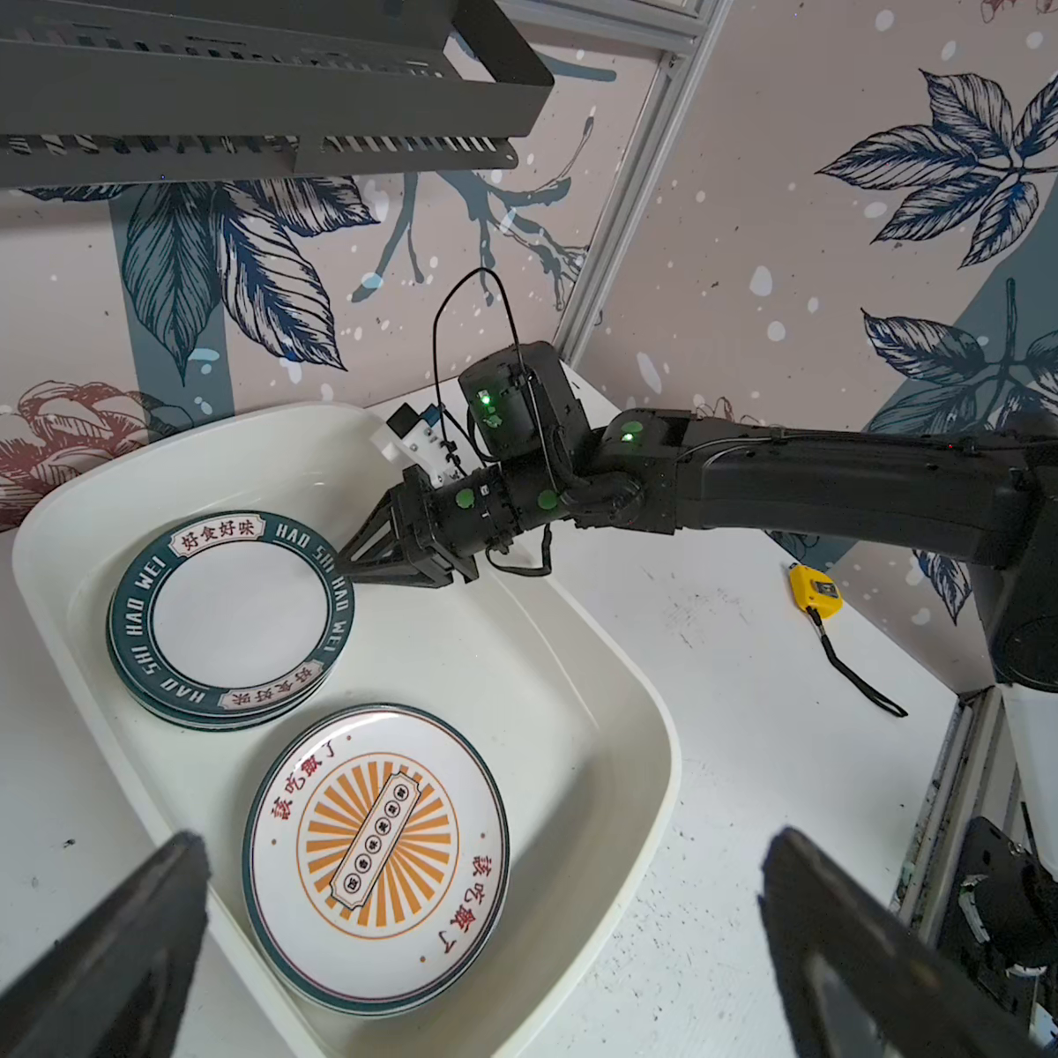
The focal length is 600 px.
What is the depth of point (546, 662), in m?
0.537
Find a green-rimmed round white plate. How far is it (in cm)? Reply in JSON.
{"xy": [231, 604], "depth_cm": 49.7}
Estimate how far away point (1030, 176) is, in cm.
55.2
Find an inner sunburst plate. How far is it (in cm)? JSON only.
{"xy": [377, 839], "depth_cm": 42.3}
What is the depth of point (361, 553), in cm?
49.7
